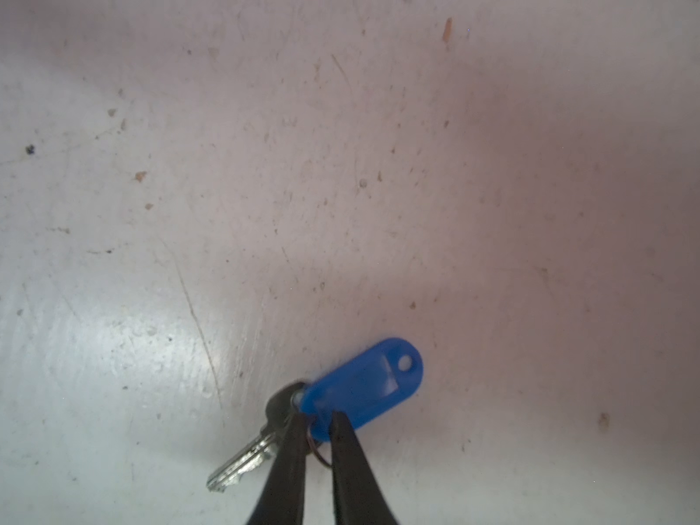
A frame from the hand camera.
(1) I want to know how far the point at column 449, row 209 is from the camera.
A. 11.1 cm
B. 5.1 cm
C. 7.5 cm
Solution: A
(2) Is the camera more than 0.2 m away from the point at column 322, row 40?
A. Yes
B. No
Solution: B
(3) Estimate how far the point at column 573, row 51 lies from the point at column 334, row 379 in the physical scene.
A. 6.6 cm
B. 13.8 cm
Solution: B
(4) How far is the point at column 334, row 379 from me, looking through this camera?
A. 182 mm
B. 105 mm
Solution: B
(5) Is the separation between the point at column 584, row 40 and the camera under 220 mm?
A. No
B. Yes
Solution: B
